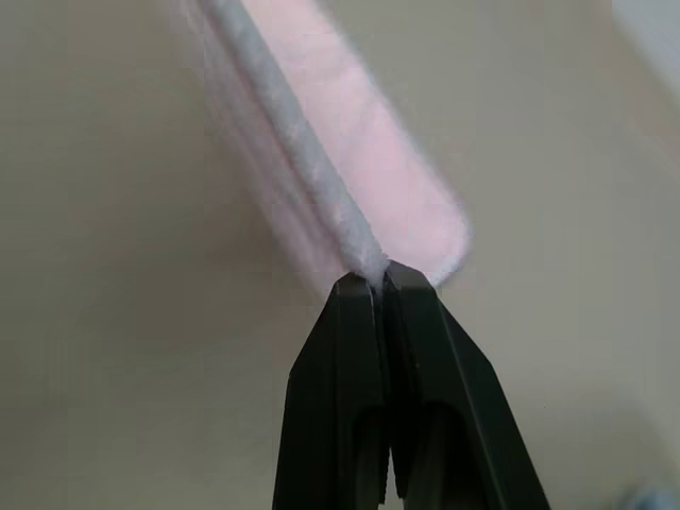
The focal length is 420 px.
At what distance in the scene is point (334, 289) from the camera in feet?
0.26

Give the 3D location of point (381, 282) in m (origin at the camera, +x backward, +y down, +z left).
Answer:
(-0.085, 0.006, -0.009)

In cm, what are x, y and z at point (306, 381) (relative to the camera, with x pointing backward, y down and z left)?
(-6.3, 1.9, 0.4)

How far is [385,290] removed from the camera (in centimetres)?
8.3

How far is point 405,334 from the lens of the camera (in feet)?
0.22

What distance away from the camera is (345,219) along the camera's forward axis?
9.1 centimetres

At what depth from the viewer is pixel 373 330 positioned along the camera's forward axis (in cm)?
6.8

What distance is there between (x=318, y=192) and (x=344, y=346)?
38mm

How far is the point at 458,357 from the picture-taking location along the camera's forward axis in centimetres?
6.5

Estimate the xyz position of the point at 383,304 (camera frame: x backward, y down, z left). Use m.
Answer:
(-0.082, 0.010, -0.009)

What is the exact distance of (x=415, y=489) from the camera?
65 mm

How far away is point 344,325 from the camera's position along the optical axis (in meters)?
0.07

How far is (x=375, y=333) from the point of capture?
0.07 meters
